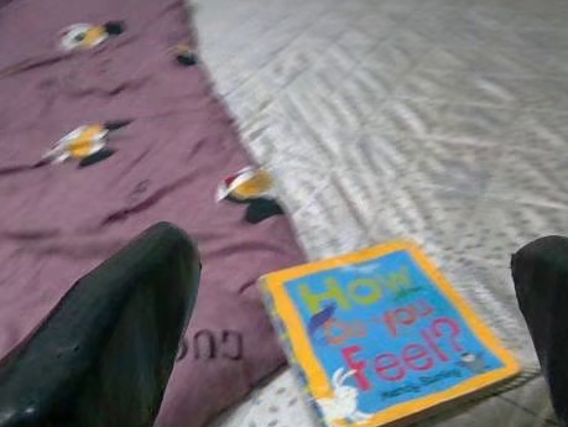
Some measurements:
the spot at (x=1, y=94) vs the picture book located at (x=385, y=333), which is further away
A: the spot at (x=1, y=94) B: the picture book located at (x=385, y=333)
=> A
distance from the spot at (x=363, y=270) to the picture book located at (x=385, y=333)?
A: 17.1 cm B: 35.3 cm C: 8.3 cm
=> C
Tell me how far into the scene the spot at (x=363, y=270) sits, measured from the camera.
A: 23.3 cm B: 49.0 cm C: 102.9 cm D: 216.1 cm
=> B
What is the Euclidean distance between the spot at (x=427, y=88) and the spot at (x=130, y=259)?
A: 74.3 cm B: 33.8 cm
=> A
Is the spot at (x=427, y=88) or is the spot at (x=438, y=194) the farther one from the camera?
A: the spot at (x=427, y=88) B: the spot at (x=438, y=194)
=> A
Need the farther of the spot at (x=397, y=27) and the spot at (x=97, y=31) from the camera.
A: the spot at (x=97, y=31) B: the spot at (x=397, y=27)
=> A
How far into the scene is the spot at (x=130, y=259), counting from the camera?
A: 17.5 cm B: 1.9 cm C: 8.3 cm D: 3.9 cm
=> C
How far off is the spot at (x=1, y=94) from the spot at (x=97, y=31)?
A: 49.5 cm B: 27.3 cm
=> B
